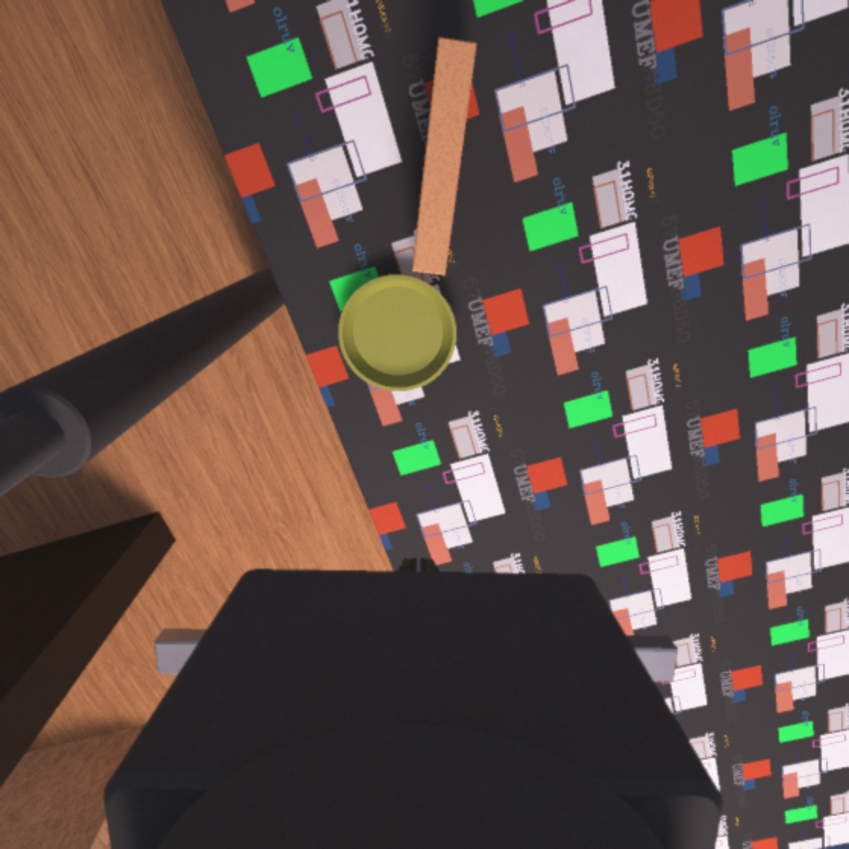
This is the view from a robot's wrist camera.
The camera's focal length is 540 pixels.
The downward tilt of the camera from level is 67°.
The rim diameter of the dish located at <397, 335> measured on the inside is 9 cm.
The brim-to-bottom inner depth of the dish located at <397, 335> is 1 cm.
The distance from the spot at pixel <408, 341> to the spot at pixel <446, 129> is 17 cm.
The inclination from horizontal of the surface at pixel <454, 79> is 0°.
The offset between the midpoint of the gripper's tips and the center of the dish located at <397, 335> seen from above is 2 cm.
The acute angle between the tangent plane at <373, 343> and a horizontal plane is 0°.
